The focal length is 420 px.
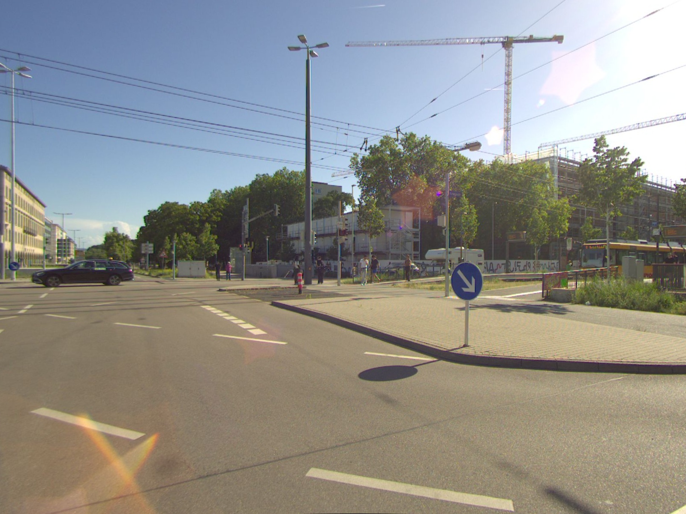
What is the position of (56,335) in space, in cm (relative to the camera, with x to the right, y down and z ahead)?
(-498, 131, 755)

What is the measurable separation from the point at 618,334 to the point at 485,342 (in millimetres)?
2750

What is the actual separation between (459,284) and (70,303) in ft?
36.5

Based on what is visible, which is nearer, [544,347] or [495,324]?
[544,347]

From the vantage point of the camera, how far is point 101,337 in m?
7.32

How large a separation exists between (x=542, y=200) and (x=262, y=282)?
56.3 meters

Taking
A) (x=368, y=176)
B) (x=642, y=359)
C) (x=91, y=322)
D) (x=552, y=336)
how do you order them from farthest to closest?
(x=368, y=176)
(x=91, y=322)
(x=552, y=336)
(x=642, y=359)

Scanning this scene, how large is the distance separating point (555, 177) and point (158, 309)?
79.5 meters

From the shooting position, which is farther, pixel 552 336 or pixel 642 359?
pixel 552 336

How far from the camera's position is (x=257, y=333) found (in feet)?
25.7

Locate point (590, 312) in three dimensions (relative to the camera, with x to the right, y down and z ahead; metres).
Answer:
(6.42, 1.39, 10.70)

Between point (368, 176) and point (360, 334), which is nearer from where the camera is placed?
point (360, 334)

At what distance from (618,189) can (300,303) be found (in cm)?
1317

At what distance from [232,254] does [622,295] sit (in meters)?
65.9

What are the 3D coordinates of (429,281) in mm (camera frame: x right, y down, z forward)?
(5314, 1431, 25701)

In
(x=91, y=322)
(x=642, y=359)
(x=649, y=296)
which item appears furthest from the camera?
(x=649, y=296)

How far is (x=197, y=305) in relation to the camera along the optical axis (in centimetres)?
1194

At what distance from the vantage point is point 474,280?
6416 millimetres

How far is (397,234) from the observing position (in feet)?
186

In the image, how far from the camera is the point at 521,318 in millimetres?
8955

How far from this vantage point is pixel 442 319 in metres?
8.80

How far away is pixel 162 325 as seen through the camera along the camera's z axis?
850 centimetres

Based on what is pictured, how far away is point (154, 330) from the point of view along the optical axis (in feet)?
26.3
